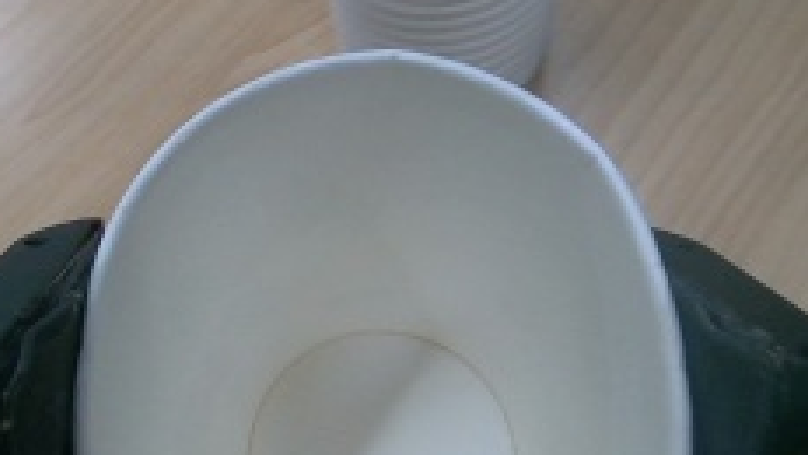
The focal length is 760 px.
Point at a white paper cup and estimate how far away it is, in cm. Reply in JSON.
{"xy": [383, 421], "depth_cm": 12.9}
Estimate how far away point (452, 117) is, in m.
0.101
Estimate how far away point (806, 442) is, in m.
0.072
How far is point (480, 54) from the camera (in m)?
0.228
